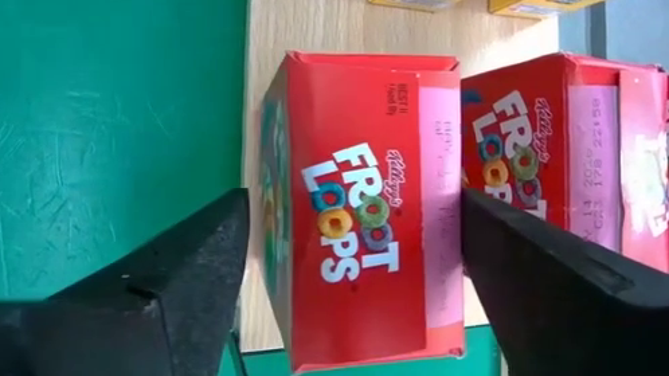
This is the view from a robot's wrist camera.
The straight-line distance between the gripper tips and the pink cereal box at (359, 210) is 2 cm.
